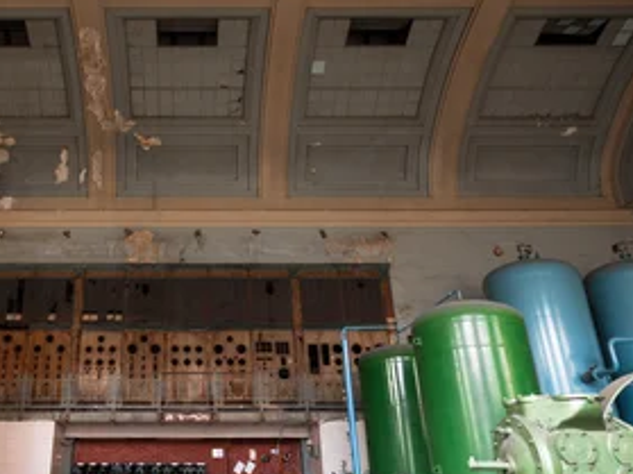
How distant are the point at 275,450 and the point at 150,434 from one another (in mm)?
2161

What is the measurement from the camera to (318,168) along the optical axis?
12.0 metres

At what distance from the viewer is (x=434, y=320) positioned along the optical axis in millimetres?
6063

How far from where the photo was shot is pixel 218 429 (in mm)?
9454

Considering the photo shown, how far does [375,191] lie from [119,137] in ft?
17.8

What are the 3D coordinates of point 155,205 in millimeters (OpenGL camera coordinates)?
(-3392, 664, -11205)

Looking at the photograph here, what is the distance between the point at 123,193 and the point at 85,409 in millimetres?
4329

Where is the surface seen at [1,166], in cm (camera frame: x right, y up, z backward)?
(-649, 145, -1040)

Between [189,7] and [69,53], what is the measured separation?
2331 mm

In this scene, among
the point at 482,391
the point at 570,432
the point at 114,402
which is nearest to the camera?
the point at 570,432

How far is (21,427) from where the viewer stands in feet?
27.3

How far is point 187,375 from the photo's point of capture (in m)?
10.2

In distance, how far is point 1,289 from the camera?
32.8 ft

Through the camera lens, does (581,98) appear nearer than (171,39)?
No

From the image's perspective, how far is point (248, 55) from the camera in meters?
10.3

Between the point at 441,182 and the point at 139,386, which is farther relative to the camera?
the point at 441,182

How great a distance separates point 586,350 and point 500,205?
3.71 meters

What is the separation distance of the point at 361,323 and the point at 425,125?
413 centimetres

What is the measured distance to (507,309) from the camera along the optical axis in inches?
242

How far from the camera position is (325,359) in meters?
10.9

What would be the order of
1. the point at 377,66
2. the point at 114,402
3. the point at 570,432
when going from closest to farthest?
the point at 570,432
the point at 114,402
the point at 377,66

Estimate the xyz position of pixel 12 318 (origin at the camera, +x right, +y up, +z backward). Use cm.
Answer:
(-582, -158, -981)

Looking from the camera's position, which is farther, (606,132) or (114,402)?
(606,132)
